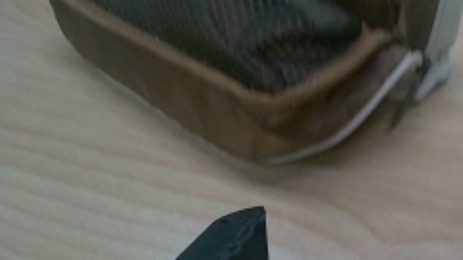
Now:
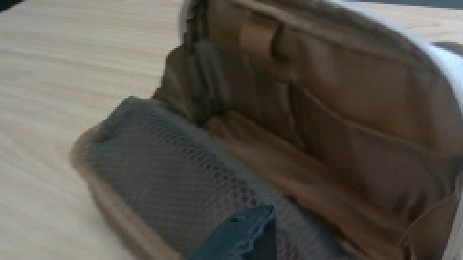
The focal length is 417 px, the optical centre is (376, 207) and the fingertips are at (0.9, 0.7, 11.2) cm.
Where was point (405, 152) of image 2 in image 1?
out of view
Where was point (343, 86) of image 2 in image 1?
out of view
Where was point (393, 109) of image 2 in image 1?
out of view
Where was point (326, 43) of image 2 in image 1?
out of view
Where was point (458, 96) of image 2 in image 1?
out of view
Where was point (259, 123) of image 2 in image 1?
out of view
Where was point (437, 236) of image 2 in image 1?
[427, 2]
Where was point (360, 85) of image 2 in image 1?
out of view
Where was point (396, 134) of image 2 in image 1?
out of view
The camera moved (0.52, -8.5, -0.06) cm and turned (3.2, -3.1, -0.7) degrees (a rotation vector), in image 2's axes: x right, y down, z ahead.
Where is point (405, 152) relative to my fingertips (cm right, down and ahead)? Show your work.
Match in image 1: out of view, so can't triangulate
Depth by eye ≈ 19.9 cm
Right of the camera = (x - centre x) · depth / focal length = (405 - 376) · 19.9 / 417 = 1.4 cm
Down from the camera = (y - centre y) · depth / focal length = (152 - 207) · 19.9 / 417 = -2.6 cm
From the fingertips = (right, down, depth) - fingertips = (1.4, -2.6, 19.9) - (0.9, 0.7, 11.2) = (0.5, -3.3, 8.7) cm
Between the fingers? no
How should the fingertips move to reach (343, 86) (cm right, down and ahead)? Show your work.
Match in image 1: out of view, so can't triangulate
Depth by eye ≈ 20.6 cm
Right of the camera = (x - centre x) · depth / focal length = (343 - 376) · 20.6 / 417 = -1.6 cm
Down from the camera = (y - centre y) · depth / focal length = (86 - 207) · 20.6 / 417 = -6.0 cm
From the fingertips = (right, down, depth) - fingertips = (-1.6, -6.0, 20.6) - (0.9, 0.7, 11.2) = (-2.5, -6.7, 9.4) cm
Between the fingers? no
